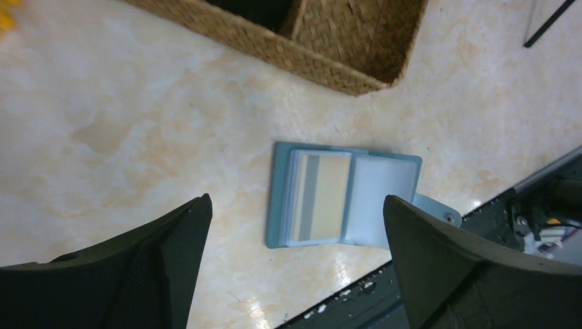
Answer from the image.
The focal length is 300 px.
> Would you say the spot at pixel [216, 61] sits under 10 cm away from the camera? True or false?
False.
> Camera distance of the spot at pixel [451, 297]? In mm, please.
82 mm.
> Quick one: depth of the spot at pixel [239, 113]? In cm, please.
26.0 cm.
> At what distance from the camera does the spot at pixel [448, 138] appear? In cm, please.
36.4 cm.
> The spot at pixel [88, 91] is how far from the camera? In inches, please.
8.5 in.
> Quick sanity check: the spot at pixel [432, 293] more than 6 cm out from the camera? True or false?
True.
